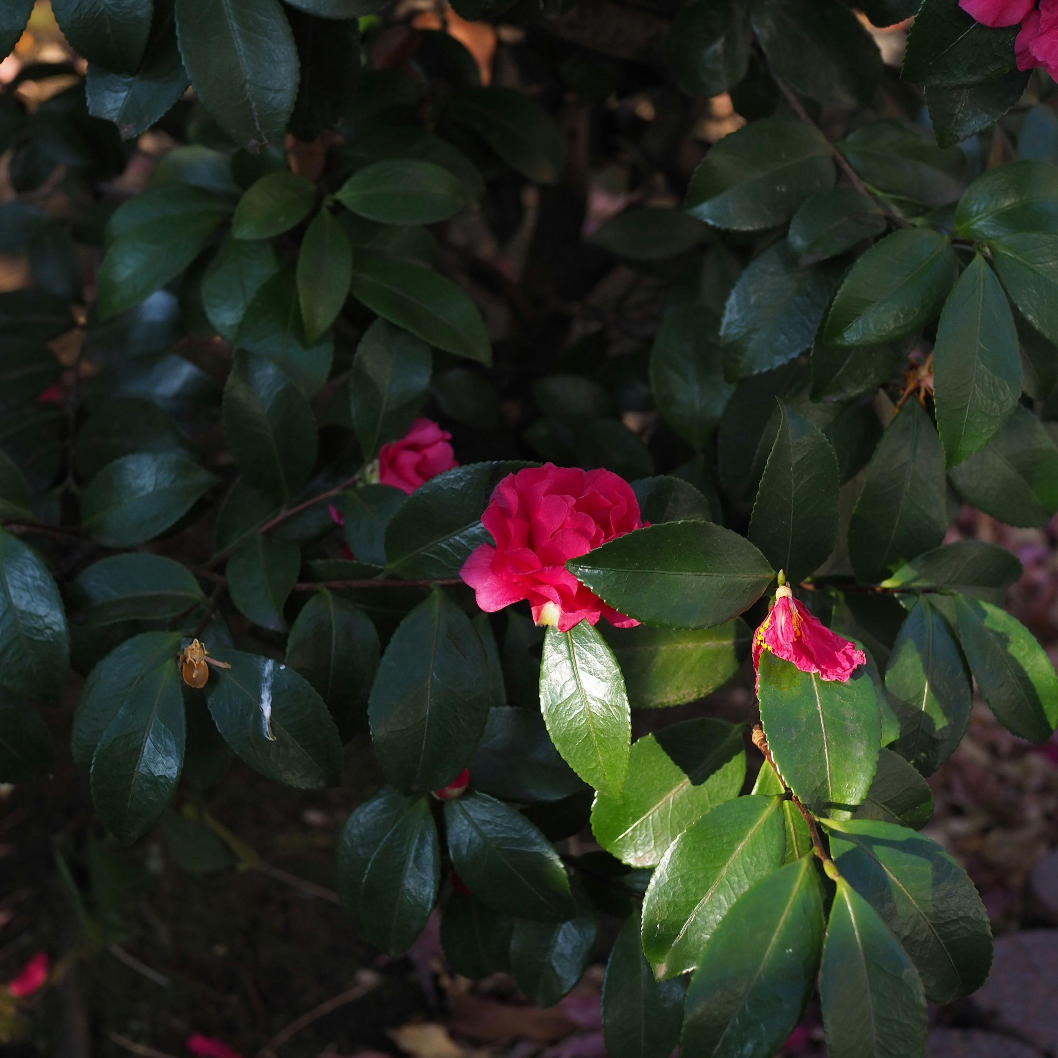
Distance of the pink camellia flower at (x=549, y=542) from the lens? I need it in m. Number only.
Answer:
0.543
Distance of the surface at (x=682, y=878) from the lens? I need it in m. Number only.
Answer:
0.541
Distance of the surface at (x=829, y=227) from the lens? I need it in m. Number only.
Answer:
0.635
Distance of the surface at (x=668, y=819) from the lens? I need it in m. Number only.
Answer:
0.578
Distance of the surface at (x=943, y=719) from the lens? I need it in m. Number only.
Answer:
0.596
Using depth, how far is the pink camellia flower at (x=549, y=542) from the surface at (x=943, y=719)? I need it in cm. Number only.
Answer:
17.4
